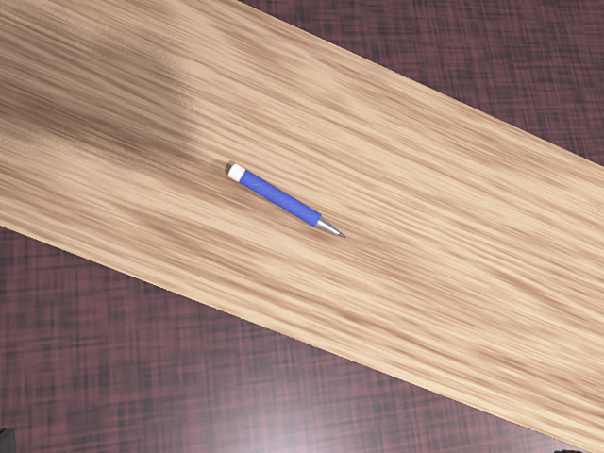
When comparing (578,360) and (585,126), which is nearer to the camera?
(578,360)

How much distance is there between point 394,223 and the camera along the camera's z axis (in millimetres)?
385

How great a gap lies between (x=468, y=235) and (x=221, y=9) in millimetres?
254

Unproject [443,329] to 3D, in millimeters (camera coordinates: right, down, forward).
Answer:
(101, 74, 373)

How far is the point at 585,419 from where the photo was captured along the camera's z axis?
380 millimetres

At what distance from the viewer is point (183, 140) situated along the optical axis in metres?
0.37

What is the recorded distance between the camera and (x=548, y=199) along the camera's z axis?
0.42 metres

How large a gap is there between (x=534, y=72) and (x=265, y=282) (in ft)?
0.97

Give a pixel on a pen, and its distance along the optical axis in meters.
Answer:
(281, 199), 0.360 meters

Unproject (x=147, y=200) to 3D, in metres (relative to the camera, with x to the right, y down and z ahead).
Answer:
(-0.104, -0.017, 0.350)

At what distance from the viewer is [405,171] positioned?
39.7cm

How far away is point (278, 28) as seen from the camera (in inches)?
15.84

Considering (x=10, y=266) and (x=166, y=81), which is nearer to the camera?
(x=10, y=266)

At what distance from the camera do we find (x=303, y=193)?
0.38 m

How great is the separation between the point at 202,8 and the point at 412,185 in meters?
0.21

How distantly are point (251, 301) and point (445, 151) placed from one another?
0.629ft

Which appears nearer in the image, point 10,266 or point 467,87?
point 10,266

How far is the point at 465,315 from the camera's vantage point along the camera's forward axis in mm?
379
